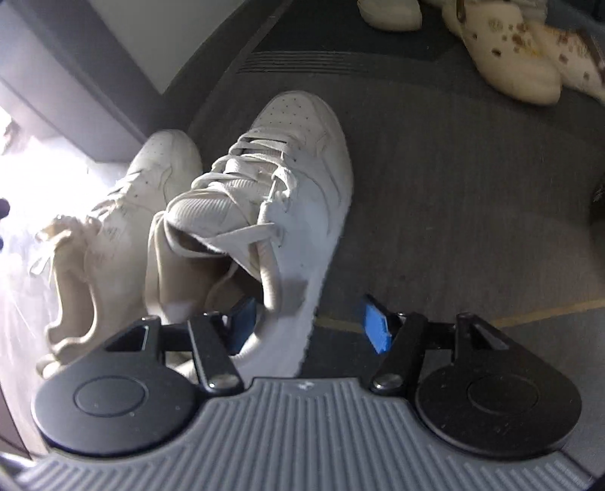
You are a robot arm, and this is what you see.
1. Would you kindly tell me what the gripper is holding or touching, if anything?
The gripper's jaws are open by the heel of a white lace-up shoe, and it doesn't clearly have a grip on it.
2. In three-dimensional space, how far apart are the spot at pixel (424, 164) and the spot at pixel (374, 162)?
6.3 cm.
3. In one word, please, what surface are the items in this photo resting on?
Floor
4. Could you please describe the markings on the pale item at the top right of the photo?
It has brown spots scattered over its pale surface.
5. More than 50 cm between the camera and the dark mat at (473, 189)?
No.
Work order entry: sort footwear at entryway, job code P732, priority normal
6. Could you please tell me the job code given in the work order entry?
The job code is P732.
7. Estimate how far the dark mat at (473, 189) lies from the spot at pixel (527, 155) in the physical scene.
11.5 cm.
